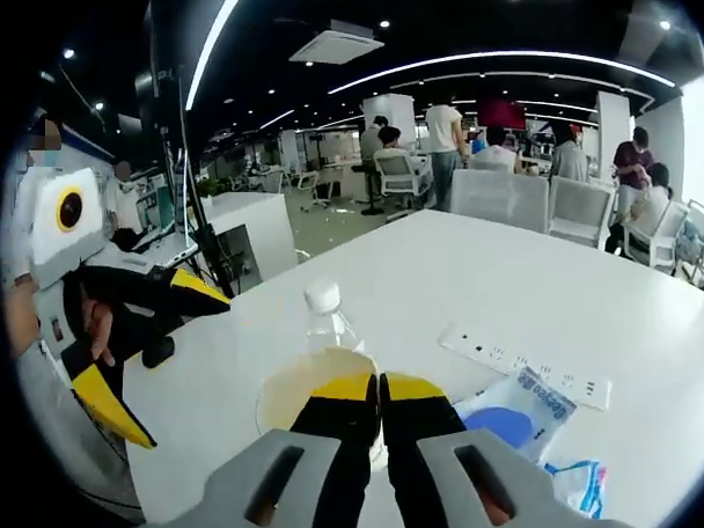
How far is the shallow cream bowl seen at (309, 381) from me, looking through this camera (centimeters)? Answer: roughly 12.6 cm
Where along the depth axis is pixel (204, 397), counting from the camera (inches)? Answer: roughly 12.1 in
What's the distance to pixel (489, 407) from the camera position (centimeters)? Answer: roughly 22.6 cm
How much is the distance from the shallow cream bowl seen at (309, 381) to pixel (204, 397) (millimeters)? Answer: roughly 326 mm
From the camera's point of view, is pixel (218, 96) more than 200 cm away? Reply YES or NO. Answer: YES
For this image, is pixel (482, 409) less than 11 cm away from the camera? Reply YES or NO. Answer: NO
